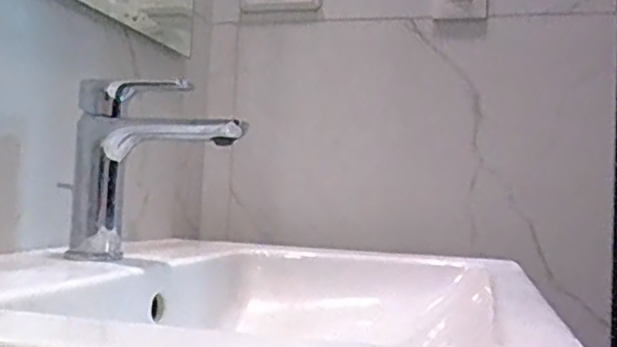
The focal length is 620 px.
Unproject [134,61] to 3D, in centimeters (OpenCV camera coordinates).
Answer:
(-20.6, -13.3, 73.3)

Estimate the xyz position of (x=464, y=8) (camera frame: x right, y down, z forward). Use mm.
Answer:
(213, -225, 845)

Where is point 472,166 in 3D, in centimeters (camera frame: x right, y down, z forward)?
(22.4, -0.9, 84.5)

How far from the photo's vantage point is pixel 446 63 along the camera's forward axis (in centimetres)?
86.1

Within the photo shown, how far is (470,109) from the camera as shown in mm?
864

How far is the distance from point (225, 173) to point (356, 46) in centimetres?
26.8

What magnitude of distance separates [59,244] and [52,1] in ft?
0.757

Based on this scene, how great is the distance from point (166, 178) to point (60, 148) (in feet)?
0.788

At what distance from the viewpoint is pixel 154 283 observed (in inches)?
20.81

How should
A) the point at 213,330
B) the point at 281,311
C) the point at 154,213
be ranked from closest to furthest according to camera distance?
the point at 213,330
the point at 281,311
the point at 154,213

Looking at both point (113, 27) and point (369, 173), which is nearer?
point (113, 27)

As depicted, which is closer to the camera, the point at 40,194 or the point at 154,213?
the point at 40,194

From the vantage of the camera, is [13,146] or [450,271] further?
[450,271]

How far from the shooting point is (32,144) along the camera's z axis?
0.562 meters

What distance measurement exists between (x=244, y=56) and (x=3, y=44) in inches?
16.79

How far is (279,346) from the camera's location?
2.016 feet

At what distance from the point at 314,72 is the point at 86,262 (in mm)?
501

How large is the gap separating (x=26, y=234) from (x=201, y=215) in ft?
1.226

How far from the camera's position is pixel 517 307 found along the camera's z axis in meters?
0.537

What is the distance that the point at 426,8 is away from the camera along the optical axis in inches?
34.68

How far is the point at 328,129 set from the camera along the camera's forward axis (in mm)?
927

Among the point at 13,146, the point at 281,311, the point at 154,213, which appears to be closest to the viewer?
the point at 13,146

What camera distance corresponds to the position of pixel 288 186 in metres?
0.939
